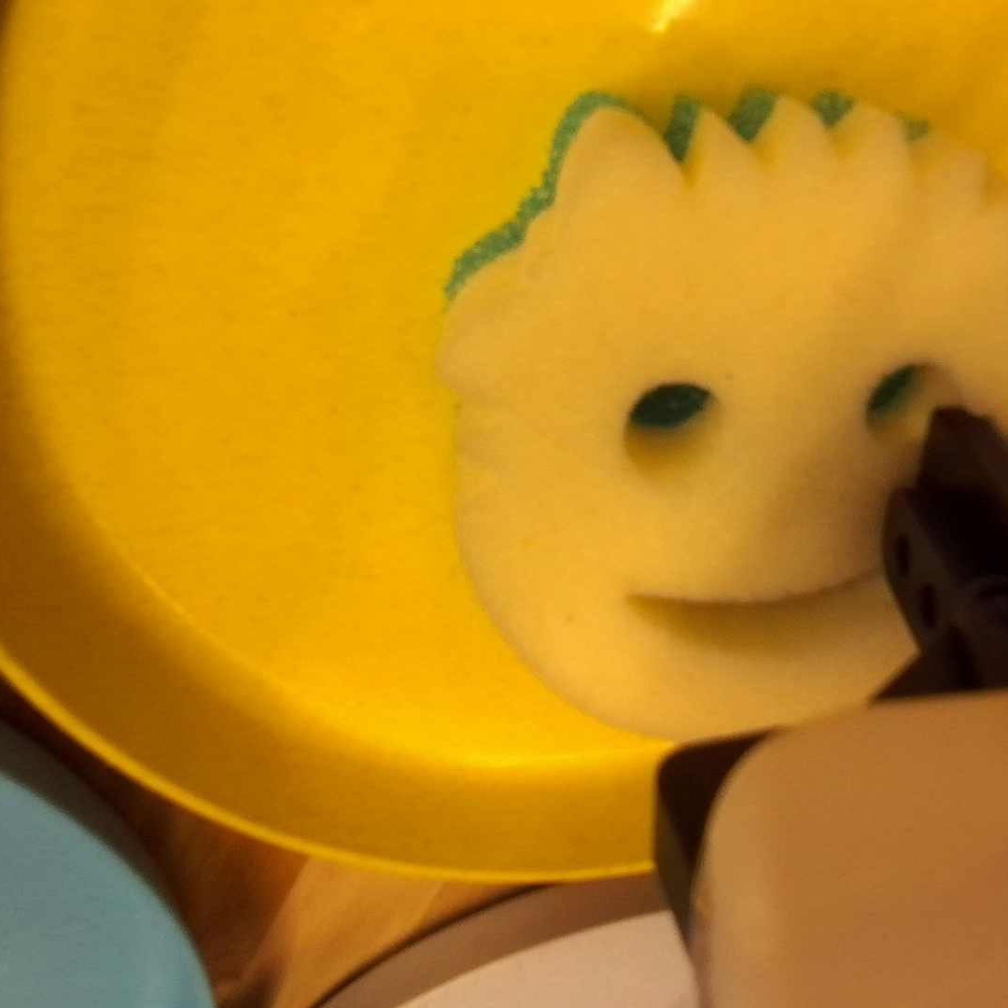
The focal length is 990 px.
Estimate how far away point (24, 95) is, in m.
0.133
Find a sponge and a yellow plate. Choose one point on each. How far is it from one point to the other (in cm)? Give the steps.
Sponge: pixel (763, 281), depth ≈ 13.5 cm
Yellow plate: pixel (154, 197), depth ≈ 14.4 cm
Gap across the image ≈ 8.8 cm
Depth gap = 14.4 − 13.5 = 0.9 cm
Straight-line distance = √(gap across the image² + depth gap²) = √(8.8² + 0.9²) = 8.8 cm
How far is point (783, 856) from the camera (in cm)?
6.9
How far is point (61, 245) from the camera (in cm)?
14.4
